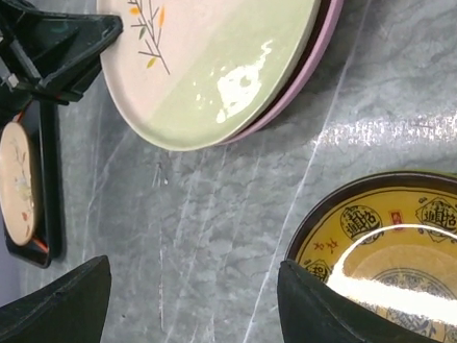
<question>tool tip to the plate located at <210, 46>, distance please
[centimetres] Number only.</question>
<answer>17.2</answer>
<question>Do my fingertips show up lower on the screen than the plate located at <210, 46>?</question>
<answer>yes</answer>
